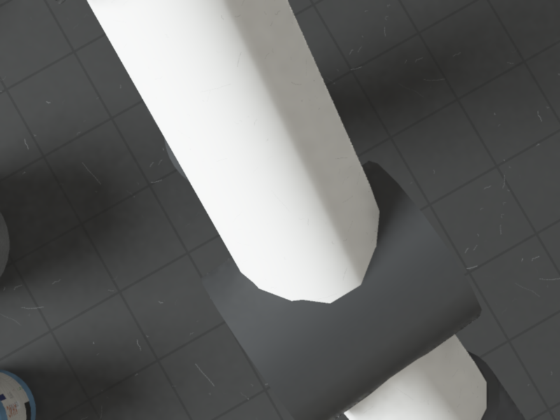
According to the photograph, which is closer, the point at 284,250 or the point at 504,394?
the point at 284,250

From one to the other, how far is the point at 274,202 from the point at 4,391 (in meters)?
0.449

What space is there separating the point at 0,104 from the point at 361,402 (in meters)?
0.489

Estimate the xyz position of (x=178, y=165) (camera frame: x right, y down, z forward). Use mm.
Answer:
(-68, -30, 743)

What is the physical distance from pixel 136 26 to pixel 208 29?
0.060 ft

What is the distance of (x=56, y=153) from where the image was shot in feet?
2.550

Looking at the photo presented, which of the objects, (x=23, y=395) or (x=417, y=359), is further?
(x=23, y=395)

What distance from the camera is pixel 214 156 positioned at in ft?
0.995

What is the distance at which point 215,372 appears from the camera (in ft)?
2.518

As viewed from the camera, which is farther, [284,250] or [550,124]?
[550,124]

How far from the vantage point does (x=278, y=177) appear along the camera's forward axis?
1.009ft

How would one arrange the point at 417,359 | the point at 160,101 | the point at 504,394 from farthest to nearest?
1. the point at 504,394
2. the point at 417,359
3. the point at 160,101

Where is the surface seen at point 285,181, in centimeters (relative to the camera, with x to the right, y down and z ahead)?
(0.1, -0.8, 30.9)

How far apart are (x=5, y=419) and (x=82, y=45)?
10.58 inches

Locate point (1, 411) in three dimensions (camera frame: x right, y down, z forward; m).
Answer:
(-0.172, 0.124, 0.679)

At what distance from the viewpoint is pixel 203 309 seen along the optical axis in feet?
2.527

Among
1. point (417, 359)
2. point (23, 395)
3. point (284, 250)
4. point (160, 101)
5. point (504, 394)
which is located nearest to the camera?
point (160, 101)

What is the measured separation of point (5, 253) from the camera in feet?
2.502

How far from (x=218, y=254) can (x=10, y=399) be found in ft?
0.563

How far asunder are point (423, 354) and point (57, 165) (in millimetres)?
471

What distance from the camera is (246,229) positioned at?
1.052 ft

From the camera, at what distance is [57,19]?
783mm

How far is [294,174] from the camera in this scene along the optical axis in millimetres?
309
